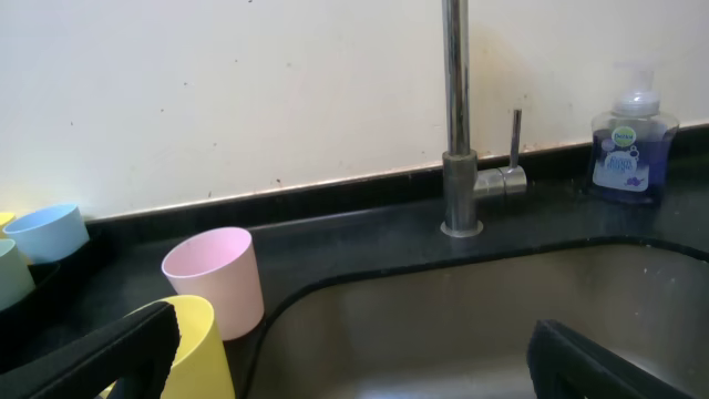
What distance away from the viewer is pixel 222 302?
308 mm

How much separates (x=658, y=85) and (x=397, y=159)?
345 millimetres

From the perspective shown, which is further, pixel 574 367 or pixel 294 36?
pixel 294 36

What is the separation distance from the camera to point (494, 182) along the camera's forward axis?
0.40 metres

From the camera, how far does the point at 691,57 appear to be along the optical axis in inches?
17.60

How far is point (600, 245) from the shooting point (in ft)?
1.24

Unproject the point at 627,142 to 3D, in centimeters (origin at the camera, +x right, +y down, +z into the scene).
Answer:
(30.6, -6.8, 40.1)

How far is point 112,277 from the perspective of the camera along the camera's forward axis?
46.4 cm

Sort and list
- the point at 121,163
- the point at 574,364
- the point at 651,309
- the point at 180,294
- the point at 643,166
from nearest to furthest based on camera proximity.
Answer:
the point at 574,364 < the point at 180,294 < the point at 651,309 < the point at 643,166 < the point at 121,163

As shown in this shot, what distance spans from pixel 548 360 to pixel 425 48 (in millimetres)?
416

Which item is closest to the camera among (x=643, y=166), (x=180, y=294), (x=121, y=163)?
(x=180, y=294)

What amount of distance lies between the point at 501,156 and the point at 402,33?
0.669ft

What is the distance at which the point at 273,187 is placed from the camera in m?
0.51

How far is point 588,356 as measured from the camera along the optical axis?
0.250 ft

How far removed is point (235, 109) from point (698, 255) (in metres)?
0.52

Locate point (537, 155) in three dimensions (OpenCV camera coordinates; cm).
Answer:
(24.5, -6.3, 47.9)

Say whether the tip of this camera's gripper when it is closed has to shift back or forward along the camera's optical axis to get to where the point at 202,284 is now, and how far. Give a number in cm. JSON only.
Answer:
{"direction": "forward", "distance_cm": 19.9}

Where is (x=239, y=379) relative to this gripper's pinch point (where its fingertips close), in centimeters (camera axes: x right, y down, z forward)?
(-9.2, 10.8, 19.5)

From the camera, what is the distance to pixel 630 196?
0.42m

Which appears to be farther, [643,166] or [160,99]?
[160,99]

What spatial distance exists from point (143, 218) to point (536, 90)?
558 mm

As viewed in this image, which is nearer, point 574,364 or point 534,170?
point 574,364

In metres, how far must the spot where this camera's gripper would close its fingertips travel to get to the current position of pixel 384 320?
0.32

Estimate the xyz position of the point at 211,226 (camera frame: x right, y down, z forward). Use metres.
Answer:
(-0.202, 0.033, 0.516)

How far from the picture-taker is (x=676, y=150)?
48.6cm

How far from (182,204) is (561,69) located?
1.749 ft

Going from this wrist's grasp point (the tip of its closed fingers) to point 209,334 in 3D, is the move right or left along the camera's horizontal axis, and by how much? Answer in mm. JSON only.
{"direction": "left", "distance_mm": 87}
